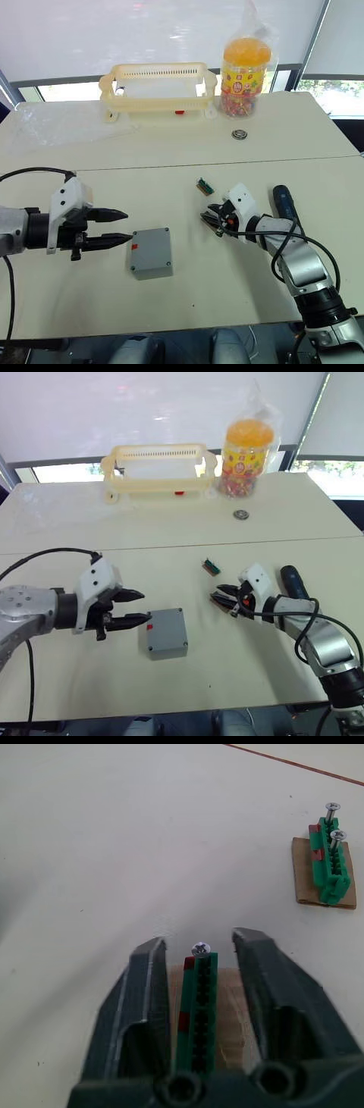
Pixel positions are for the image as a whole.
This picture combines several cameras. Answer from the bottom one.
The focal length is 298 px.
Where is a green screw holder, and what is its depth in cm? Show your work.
Location: (196, 1001)
Edge pixels: (180, 1011), (216, 1013)
Span in pixels = sqrt((216 - 180)^2 + (1013 - 1011)^2) = 36 px
Physical span ≈ 1.2 cm
Distance from the camera = focal length * physical span / span in pixels = 298 * 1.2 / 36 = 9.9 cm
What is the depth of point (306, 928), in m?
0.127
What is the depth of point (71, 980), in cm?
12.3
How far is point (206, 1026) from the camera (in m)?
0.094
